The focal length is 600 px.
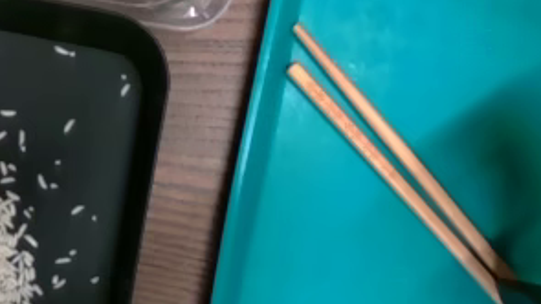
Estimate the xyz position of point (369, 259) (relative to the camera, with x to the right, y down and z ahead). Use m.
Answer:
(0.048, 0.053, 0.294)

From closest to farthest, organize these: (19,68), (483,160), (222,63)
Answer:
(19,68), (222,63), (483,160)

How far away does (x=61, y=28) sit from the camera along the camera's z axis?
0.25 meters

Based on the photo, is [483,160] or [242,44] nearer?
[242,44]

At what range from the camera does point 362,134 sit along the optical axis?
0.29 m

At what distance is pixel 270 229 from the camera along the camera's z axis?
0.928ft

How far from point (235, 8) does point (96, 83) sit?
0.07 m

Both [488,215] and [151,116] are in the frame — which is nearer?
[151,116]

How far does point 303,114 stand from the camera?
284mm

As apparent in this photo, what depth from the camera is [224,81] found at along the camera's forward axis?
0.912ft

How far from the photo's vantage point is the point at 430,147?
11.75 inches

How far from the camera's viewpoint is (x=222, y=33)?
0.28 meters

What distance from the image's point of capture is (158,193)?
0.27 meters

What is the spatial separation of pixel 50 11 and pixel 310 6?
11.7 centimetres

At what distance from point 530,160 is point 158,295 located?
196 millimetres

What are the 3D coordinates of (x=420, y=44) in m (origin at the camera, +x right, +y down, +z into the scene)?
(0.071, -0.051, 0.295)

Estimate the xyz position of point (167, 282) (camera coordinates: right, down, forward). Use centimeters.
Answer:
(-4.9, 6.2, 27.5)

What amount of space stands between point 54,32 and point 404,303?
20.9 centimetres

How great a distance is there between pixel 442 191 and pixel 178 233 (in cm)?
13.0

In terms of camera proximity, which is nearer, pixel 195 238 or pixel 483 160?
pixel 195 238

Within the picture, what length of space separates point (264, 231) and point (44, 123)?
112 millimetres

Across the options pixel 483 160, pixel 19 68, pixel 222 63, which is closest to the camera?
pixel 19 68

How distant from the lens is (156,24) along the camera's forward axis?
10.43 inches
